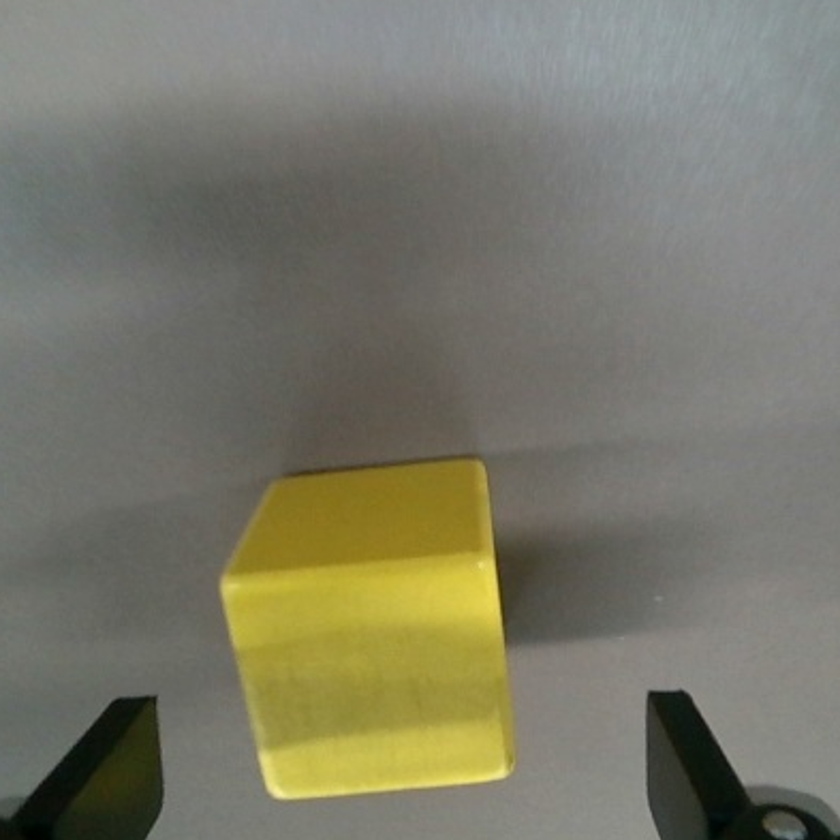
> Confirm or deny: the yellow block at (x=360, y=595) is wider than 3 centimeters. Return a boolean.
true
